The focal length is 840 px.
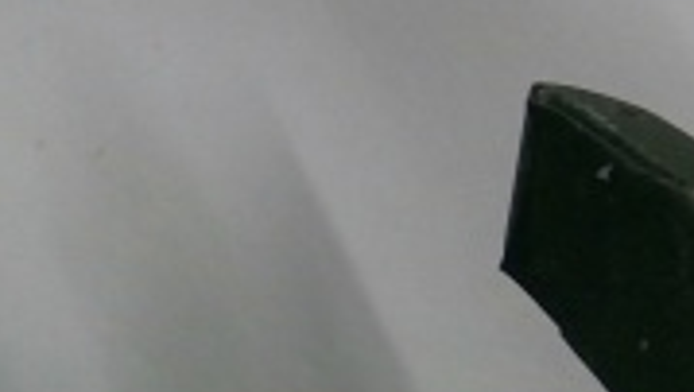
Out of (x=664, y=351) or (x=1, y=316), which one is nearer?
(x=664, y=351)

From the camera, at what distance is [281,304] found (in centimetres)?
14.0

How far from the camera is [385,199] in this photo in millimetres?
149

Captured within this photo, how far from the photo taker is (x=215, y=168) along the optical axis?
14.3 cm

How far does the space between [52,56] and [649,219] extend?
0.328 ft

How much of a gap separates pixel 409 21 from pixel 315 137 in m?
0.030

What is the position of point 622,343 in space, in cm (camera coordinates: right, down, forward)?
(2.6, 1.4, 9.3)

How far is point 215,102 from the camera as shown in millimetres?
147

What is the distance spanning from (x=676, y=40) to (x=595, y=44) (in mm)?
16

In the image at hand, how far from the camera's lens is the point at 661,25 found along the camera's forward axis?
17.2cm

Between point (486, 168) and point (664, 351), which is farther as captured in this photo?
point (486, 168)

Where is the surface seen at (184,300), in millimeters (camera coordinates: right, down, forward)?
(-26, 17, 136)

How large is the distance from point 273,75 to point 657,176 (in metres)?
0.079

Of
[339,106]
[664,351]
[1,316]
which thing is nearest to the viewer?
[664,351]

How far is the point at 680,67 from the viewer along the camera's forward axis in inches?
6.71

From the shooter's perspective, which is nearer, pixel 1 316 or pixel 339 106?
pixel 1 316

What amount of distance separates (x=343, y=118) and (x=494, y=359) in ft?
0.151

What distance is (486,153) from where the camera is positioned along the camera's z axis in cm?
15.6

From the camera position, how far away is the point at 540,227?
10.2 centimetres

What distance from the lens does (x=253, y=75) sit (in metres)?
0.150

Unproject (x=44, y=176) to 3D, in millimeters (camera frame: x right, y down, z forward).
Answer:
(-51, -3, 136)

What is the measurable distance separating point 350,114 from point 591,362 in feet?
0.221

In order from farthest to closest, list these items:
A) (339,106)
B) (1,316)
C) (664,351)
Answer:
(339,106) → (1,316) → (664,351)
